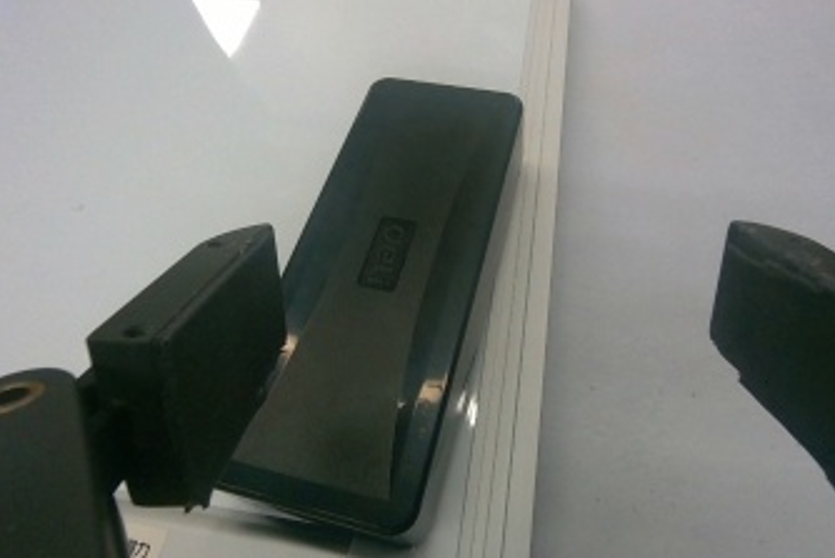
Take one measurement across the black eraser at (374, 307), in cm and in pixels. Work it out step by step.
True span ≈ 12.4 cm
Opposite edges: (317, 519), (435, 86)
Span in pixels = √((435 − 317)² + (519 − 86)²) = 449 px
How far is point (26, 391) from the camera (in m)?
0.063
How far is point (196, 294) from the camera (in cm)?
7.4
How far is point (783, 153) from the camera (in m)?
0.202
